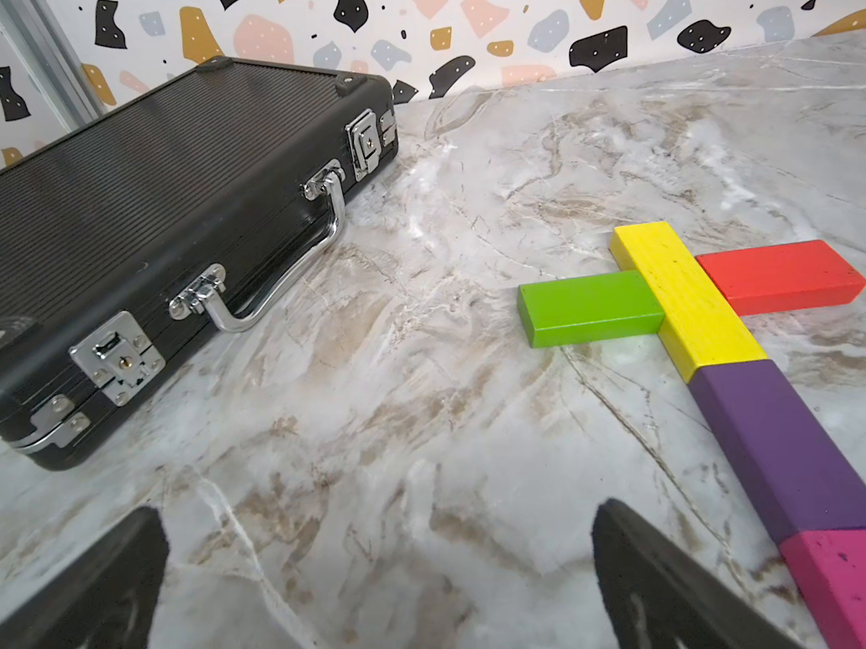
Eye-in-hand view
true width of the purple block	3.4 cm.
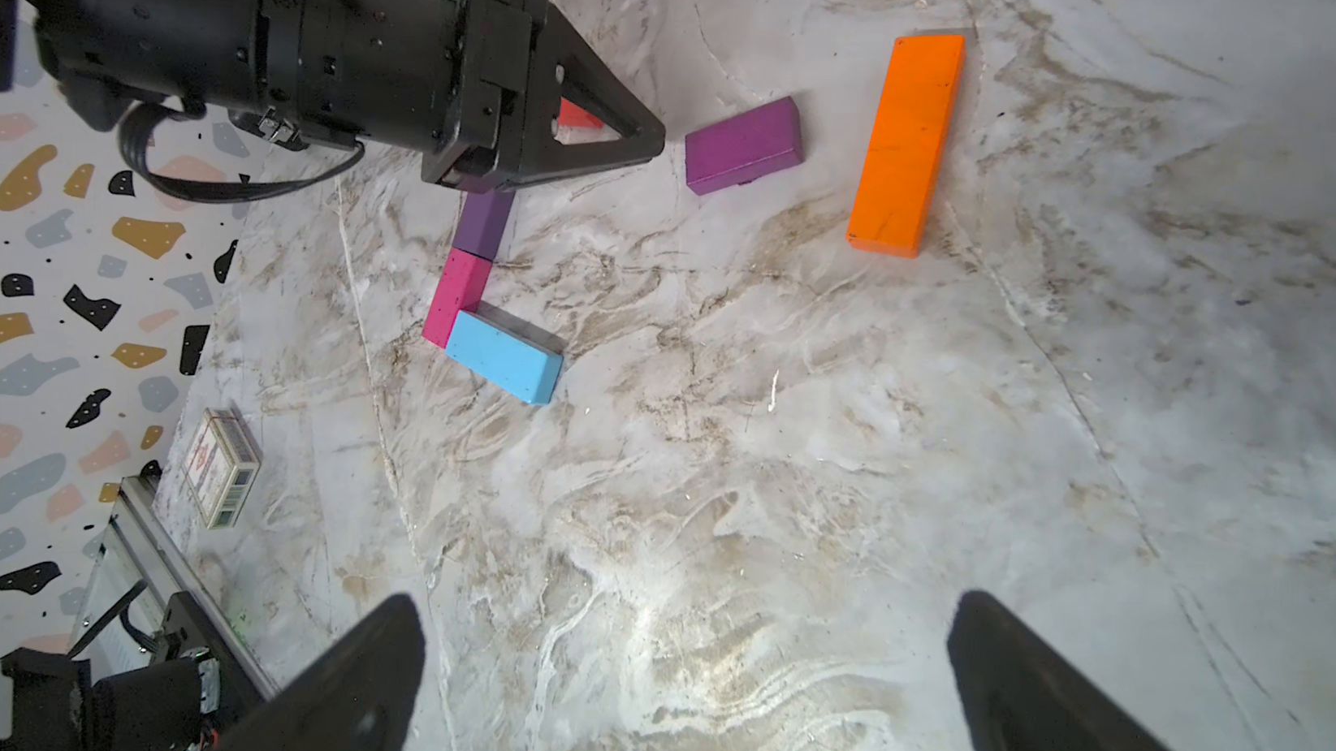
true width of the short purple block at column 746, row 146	3.2 cm.
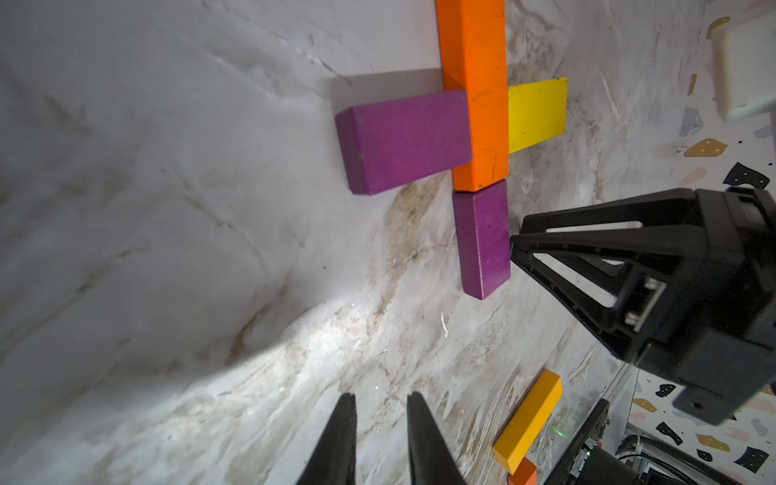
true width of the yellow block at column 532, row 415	2.8 cm.
